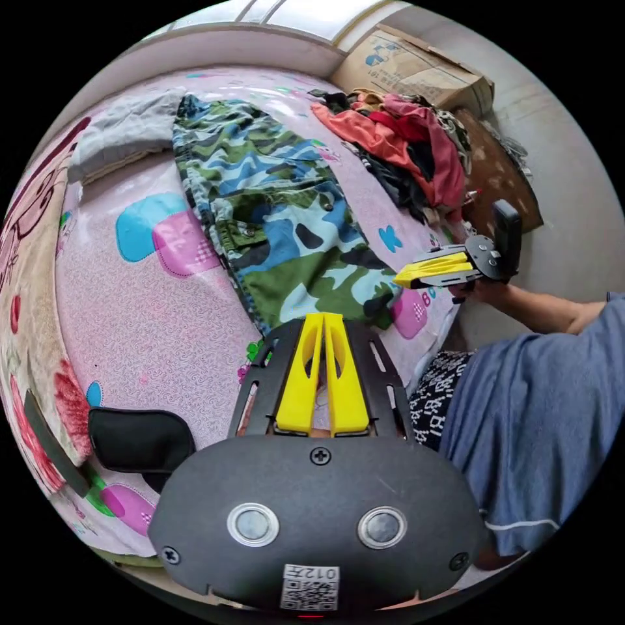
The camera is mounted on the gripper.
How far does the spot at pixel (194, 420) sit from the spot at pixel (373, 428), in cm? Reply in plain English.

About 25.8 centimeters apart.

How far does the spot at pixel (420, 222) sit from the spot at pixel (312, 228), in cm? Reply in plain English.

About 54.0 centimeters apart.

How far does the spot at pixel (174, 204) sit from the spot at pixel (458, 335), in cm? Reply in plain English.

About 272.9 centimeters apart.

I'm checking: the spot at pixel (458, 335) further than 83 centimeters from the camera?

yes

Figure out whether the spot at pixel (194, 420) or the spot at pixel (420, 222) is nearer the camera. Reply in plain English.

The spot at pixel (194, 420) sits closer.

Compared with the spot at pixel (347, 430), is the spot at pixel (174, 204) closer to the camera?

no

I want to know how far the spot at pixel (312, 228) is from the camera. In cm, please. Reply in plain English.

It's about 30.1 centimeters away.

